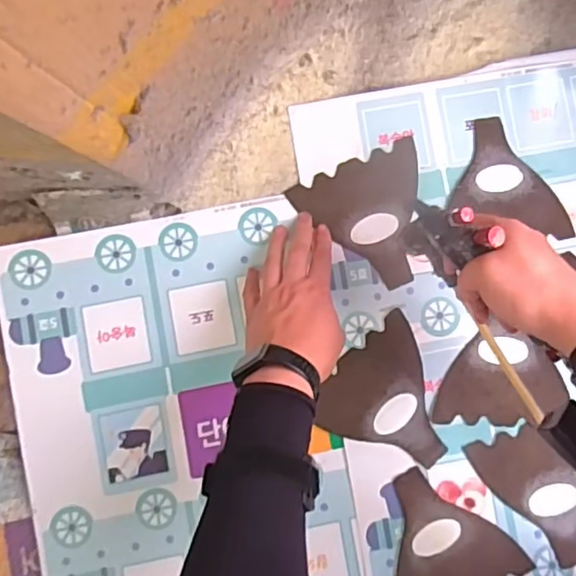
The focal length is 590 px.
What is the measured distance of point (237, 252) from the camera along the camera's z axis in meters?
0.611

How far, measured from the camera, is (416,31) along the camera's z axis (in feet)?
1.912

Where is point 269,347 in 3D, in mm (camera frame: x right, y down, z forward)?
(-12, 45, 478)

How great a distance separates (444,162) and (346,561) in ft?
1.327

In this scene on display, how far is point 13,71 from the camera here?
32.3 centimetres

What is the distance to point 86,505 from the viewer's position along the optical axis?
25.09 inches

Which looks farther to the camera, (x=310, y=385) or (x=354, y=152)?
(x=354, y=152)

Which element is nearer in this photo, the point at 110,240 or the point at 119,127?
the point at 119,127

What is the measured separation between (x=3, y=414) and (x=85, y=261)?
0.168m

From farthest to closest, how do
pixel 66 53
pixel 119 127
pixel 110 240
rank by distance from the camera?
1. pixel 110 240
2. pixel 119 127
3. pixel 66 53

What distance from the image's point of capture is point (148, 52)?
0.406m

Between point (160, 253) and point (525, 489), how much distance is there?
1.416 feet

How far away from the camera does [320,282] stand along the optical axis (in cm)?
53.7

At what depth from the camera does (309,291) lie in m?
0.530

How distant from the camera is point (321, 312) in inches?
20.41

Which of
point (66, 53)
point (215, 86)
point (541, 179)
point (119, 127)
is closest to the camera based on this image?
point (66, 53)

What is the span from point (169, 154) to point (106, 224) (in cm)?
12.6

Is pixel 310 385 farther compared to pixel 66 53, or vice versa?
pixel 310 385

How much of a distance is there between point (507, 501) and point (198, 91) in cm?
48.4

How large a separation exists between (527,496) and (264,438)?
29.8 centimetres

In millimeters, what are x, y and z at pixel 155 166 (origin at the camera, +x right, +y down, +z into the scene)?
(-116, -110, 532)

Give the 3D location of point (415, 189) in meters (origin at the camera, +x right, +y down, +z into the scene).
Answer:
(0.130, -0.100, 0.575)

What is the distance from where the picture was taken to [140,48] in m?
0.397
